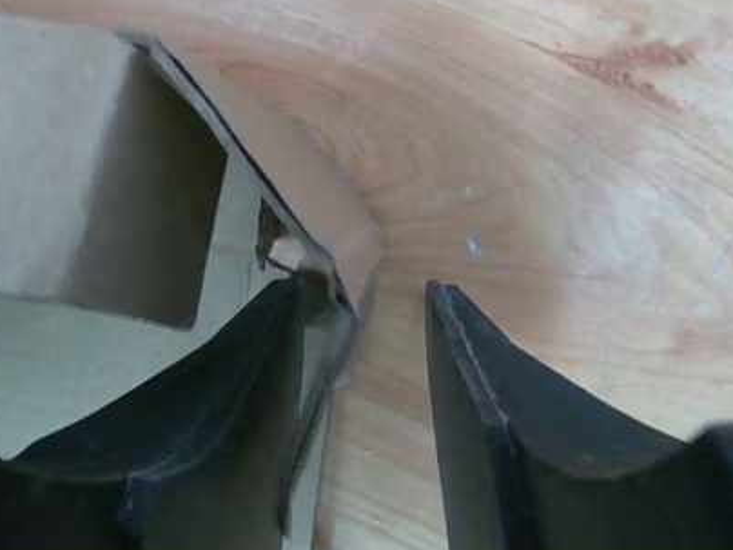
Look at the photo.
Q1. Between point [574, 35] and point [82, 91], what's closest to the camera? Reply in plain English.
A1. For point [574, 35] versus point [82, 91], closer to the camera is point [82, 91].

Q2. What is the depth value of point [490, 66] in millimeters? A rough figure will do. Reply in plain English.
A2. The distance from the camera to point [490, 66] is 140 millimeters.

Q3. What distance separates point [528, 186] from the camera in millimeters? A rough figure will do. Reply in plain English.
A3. Point [528, 186] lies at roughly 145 millimeters from the camera.

